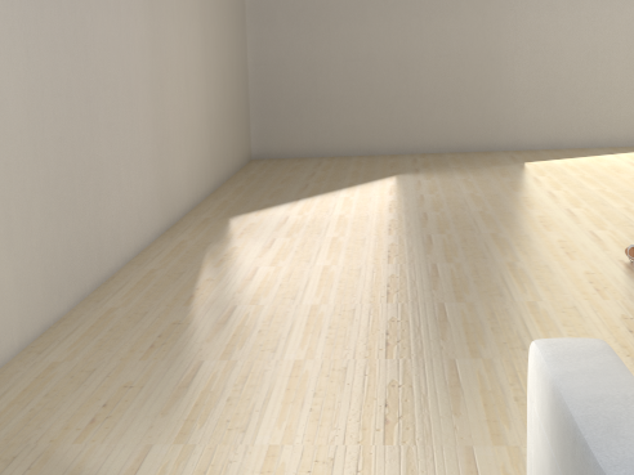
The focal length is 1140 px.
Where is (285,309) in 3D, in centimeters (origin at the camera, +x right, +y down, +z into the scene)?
(-14, 31, 490)

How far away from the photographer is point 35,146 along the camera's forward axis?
4.57 metres

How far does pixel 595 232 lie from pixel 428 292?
71.5 inches

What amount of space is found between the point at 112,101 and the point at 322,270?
140 centimetres

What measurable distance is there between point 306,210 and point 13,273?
3.79 m

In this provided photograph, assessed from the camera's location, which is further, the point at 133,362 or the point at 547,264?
the point at 547,264

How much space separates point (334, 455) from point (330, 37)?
8.73 metres

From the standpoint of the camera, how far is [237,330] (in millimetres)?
4560

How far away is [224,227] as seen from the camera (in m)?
7.26

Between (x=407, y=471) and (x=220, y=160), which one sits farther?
(x=220, y=160)

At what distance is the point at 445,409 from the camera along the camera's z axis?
3.49 meters

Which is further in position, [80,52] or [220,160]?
[220,160]

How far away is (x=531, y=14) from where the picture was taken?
11.3m

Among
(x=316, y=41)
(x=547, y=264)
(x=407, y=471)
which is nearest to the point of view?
(x=407, y=471)

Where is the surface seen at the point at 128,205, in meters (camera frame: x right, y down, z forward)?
(-1.03, -0.18, 6.17)

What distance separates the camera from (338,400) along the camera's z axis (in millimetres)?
3606

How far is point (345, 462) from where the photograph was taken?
3.06 m

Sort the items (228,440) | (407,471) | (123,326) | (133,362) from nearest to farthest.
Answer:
(407,471), (228,440), (133,362), (123,326)

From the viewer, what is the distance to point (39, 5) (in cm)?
468

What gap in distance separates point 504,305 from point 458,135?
269 inches

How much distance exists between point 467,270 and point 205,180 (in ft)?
11.7

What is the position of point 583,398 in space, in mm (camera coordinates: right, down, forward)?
(390, 238, 1713)

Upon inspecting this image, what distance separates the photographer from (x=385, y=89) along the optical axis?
11.5 meters
